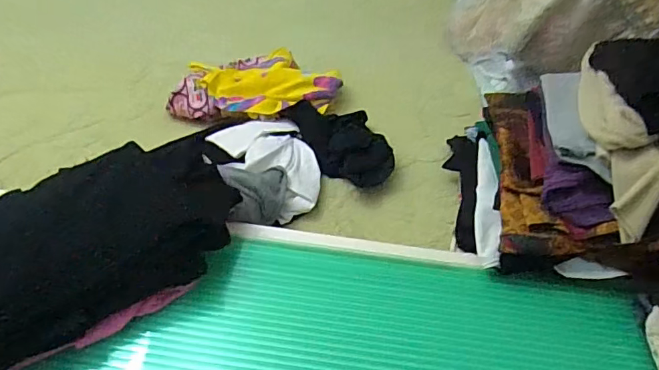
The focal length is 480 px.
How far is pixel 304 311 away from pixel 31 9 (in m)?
1.093

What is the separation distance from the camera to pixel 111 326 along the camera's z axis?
22.50 inches

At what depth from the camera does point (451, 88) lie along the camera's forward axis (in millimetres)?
1064

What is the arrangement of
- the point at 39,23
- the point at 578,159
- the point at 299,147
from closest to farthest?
the point at 578,159, the point at 299,147, the point at 39,23

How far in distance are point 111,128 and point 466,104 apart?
0.740 metres

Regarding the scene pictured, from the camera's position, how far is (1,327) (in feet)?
1.696

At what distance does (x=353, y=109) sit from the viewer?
3.240 ft

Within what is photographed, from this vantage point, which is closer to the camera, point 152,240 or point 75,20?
point 152,240

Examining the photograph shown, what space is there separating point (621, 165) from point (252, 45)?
853 mm

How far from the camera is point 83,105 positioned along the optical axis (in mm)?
1022

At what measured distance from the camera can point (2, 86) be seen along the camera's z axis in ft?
3.327

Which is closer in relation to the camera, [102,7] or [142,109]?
[142,109]

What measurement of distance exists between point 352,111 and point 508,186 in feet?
1.352

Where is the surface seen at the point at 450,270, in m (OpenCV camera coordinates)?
(0.168, 0.119, 0.671)

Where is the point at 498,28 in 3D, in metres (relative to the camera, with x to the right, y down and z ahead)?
(0.362, -0.336, 1.037)

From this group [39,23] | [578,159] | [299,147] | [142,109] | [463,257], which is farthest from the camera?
[39,23]

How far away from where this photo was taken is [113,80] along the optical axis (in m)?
1.080

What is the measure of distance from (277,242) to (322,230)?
12.6 centimetres

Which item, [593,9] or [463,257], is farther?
[593,9]

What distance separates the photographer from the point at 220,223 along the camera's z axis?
0.650 metres

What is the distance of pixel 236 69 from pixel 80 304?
22.59 inches

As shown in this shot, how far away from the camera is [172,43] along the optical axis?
1.176 meters

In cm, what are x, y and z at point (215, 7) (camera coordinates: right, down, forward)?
(-30.6, -47.7, 130.1)
